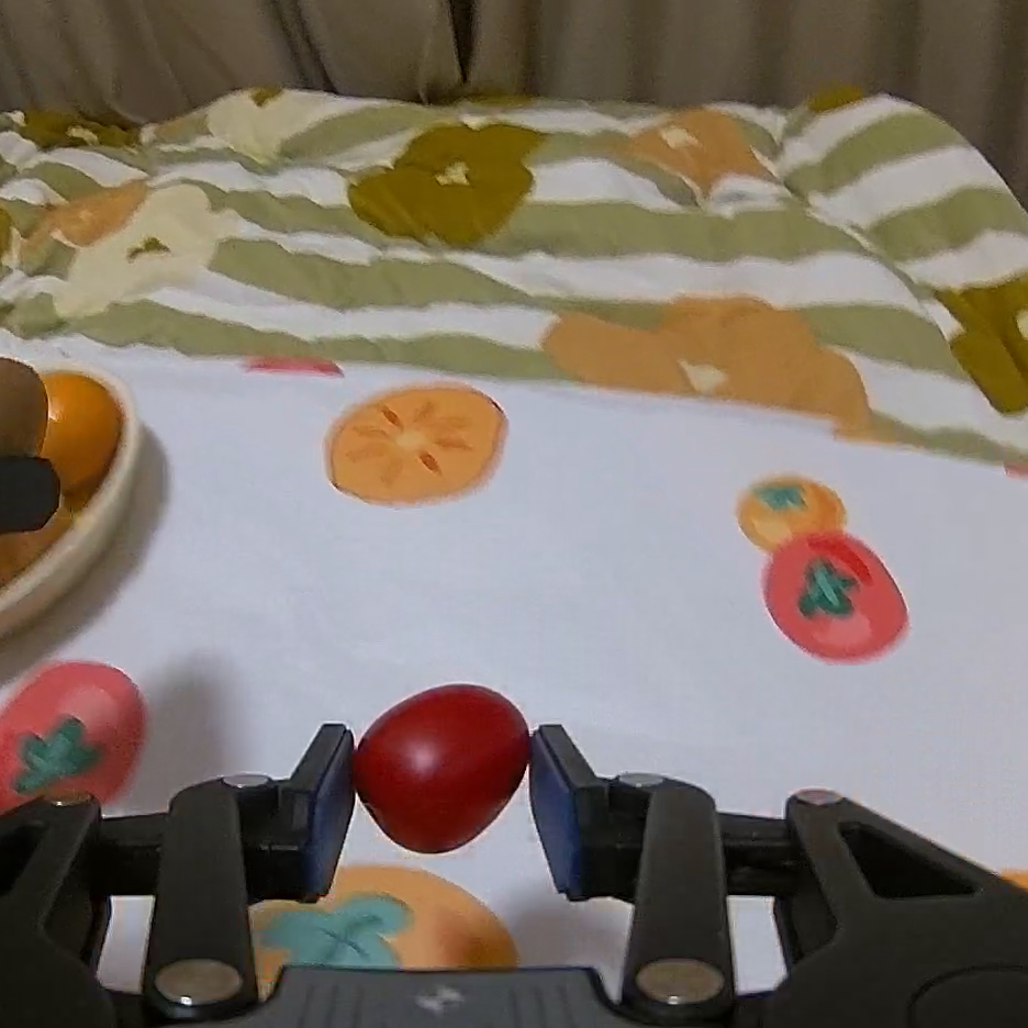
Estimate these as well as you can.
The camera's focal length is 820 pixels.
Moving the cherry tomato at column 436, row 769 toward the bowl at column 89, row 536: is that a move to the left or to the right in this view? left
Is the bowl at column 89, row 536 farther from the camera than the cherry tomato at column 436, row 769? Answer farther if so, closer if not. farther
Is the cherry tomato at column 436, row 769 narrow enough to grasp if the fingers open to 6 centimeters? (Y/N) Y.
